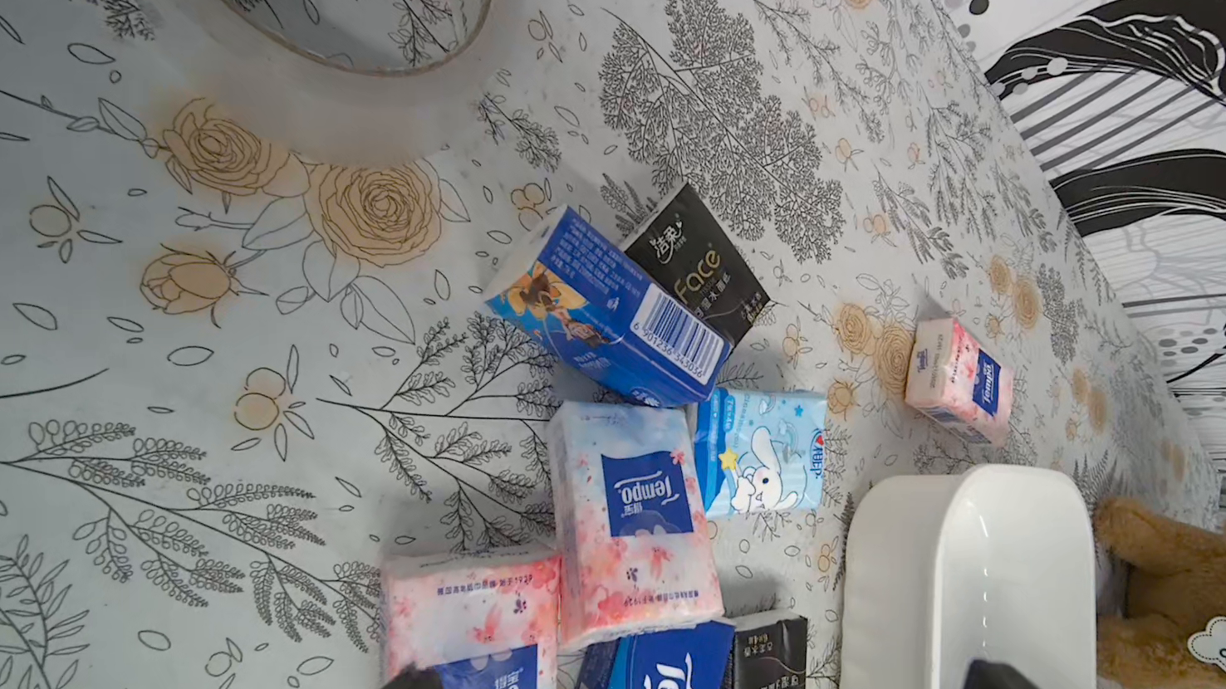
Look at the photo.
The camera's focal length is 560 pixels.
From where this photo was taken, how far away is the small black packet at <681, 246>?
23 cm.
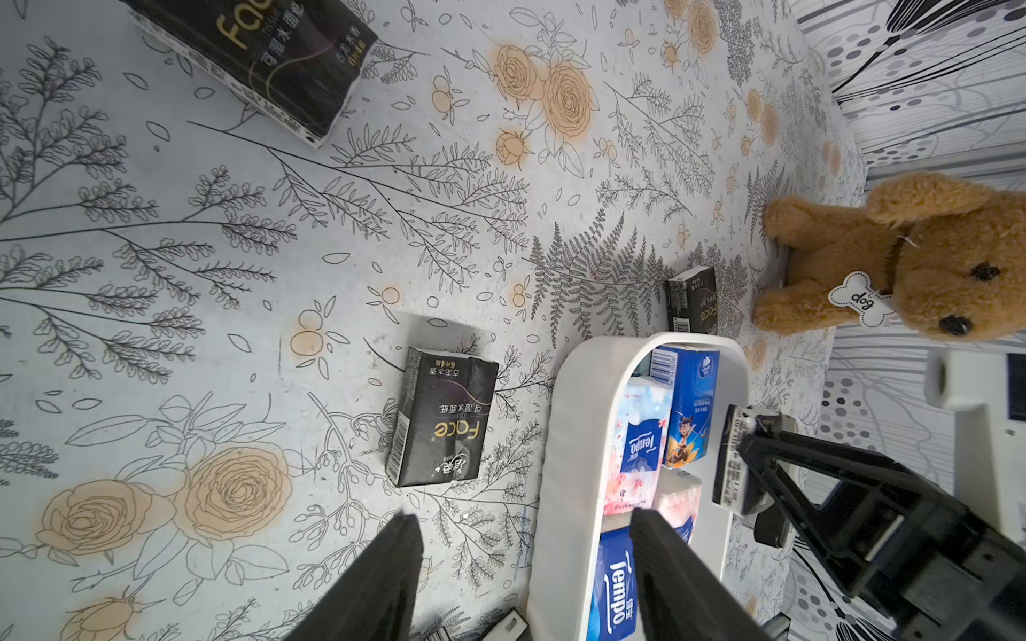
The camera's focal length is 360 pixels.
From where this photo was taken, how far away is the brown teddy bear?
31 cm.
